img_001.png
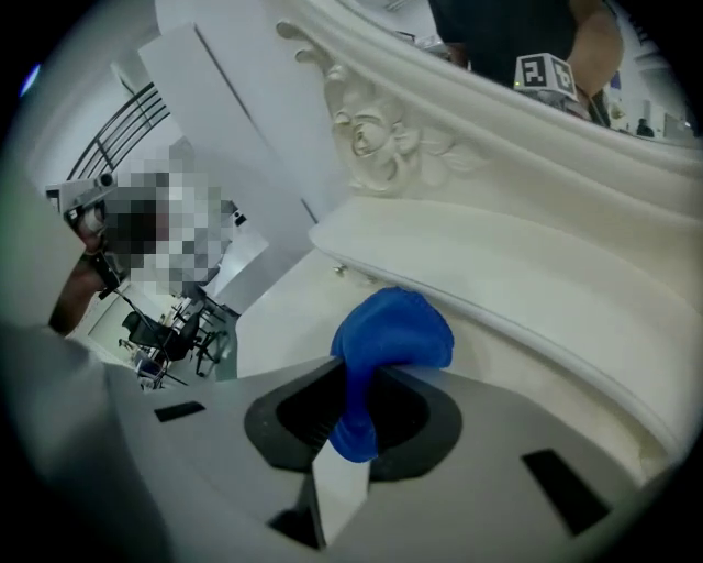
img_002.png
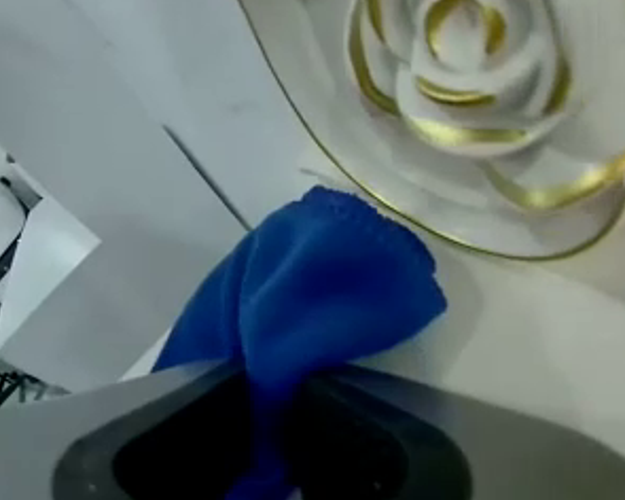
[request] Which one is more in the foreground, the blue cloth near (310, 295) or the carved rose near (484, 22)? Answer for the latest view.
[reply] carved rose
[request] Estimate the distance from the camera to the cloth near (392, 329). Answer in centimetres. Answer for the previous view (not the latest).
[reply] 9.9
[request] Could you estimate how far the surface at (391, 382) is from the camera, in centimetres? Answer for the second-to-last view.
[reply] 7.8
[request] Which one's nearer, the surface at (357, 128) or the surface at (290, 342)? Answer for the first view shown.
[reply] surface at (357, 128)
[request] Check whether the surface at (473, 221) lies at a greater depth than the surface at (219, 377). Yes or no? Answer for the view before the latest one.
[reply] No
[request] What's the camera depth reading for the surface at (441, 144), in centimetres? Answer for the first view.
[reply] 13.1
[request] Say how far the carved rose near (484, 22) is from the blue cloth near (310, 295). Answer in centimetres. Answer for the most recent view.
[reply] 8.5
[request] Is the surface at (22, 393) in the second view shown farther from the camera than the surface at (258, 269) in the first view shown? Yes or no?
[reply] Yes
